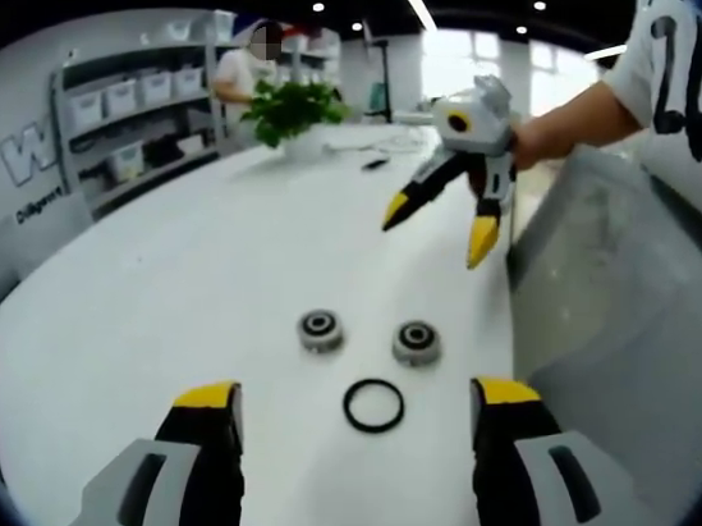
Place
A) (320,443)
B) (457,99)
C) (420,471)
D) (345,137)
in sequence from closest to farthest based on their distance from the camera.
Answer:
(420,471), (320,443), (457,99), (345,137)

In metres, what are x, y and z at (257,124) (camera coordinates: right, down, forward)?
(-0.301, -0.444, 0.761)

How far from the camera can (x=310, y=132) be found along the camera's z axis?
817mm

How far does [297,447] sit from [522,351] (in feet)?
0.76

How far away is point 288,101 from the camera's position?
28.29 inches

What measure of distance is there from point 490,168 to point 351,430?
10.69 inches

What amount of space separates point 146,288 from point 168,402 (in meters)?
0.22

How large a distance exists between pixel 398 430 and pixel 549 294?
0.22 metres

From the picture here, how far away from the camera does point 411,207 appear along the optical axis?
1.007 feet

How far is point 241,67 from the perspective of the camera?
1.20 meters

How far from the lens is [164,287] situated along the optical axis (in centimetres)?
32.7

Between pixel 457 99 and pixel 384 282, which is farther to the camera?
pixel 384 282

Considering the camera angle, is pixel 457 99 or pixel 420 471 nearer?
pixel 420 471

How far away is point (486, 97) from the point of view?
20.6 centimetres

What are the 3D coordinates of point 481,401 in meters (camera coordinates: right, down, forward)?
(0.050, 0.053, 0.086)

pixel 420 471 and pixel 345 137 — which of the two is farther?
pixel 345 137

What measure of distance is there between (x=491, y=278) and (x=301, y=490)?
11.73 inches

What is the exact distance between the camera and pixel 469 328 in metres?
0.24

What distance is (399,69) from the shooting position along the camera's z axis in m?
4.20

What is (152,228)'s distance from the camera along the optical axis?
52.2cm

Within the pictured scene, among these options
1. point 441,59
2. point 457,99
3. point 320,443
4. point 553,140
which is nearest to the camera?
point 320,443

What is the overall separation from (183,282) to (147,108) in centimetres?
205.0

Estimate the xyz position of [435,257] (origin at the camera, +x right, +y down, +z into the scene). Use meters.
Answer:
(0.111, -0.007, 0.346)
